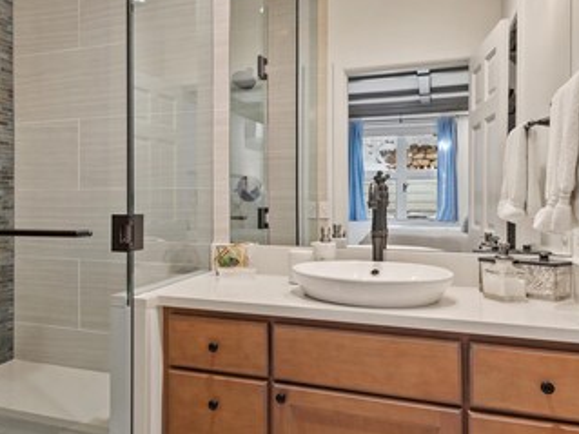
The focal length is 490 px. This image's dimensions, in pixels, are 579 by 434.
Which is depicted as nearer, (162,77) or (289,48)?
(162,77)

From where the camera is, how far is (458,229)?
6.06 ft

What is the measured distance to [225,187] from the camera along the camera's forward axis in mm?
2037

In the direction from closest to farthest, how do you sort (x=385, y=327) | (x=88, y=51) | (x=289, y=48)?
1. (x=385, y=327)
2. (x=88, y=51)
3. (x=289, y=48)

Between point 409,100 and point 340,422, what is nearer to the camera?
point 340,422

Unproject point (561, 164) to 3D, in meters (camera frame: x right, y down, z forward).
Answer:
(0.57, -0.12, 1.21)

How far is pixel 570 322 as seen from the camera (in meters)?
1.26

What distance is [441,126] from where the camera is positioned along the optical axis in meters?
1.83

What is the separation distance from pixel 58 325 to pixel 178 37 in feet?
3.77

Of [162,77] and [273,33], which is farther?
[273,33]

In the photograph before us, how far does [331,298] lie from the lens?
143 centimetres

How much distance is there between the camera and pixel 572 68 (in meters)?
1.52

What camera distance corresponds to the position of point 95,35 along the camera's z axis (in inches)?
63.1

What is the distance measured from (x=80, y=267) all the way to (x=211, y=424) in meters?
0.65

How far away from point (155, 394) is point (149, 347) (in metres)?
0.15

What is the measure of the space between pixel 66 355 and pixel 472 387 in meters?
1.26

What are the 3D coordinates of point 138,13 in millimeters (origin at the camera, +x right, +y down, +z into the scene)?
(-495, -666, 1532)

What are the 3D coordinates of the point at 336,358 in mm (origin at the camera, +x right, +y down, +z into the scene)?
(109, 369, 1358)

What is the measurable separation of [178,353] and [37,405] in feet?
2.12

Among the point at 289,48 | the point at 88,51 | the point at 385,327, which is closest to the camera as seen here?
the point at 385,327

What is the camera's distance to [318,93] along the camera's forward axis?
1.94 m

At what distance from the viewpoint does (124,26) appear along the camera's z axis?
150 centimetres

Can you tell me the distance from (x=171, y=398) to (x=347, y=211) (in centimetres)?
92
